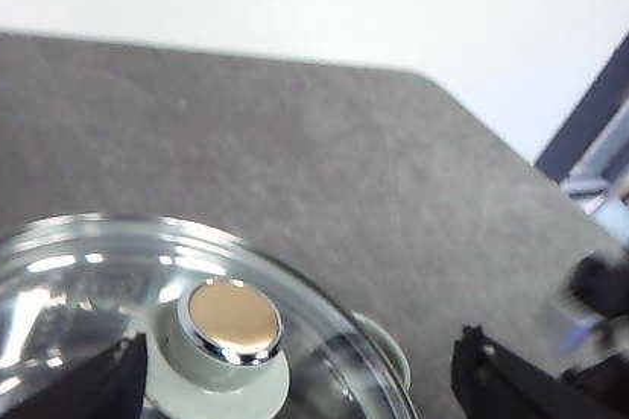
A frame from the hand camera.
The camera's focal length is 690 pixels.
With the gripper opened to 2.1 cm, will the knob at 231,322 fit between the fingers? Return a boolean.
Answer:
false
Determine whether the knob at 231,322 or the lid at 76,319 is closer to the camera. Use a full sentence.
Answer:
In the comparison between the knob at 231,322 and the lid at 76,319, the closer to the camera is the knob.
